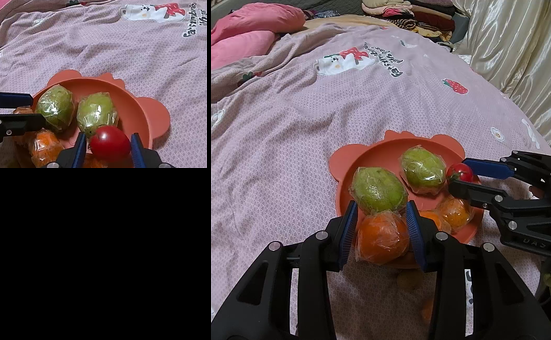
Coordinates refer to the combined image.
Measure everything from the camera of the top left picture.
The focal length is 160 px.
Which has the larger depth value, the spot at x=170, y=127 or the red tomato at pixel x=110, y=147?
1. the spot at x=170, y=127 2. the red tomato at pixel x=110, y=147
1
Distance of the spot at x=111, y=157 from the lens?
1. 5.4 cm 2. 20.6 cm 3. 2.7 cm 4. 10.5 cm
4
What distance is the spot at x=133, y=71 from the camera at?
1. 188.6 cm 2. 41.6 cm 3. 88.5 cm 4. 19.5 cm
4
Could you tell me how far apart the spot at x=129, y=18 and the red tomato at pixel x=110, y=147 really are?
1. 29.8 cm 2. 59.8 cm
1
Which would the camera see as farther away: the spot at x=199, y=90 or the spot at x=75, y=10?
1. the spot at x=199, y=90 2. the spot at x=75, y=10
2
Depth reading at the spot at x=101, y=96?
1. 15.4 cm 2. 22.7 cm 3. 10.4 cm
1
How far into the scene is the spot at x=129, y=18, counting from the camera?
1. 32.4 cm 2. 9.8 cm 3. 17.8 cm
1
Estimate how far the spot at x=111, y=157 lies from the spot at x=199, y=90 in the physical scene.
1. 7.1 cm 2. 13.0 cm
2
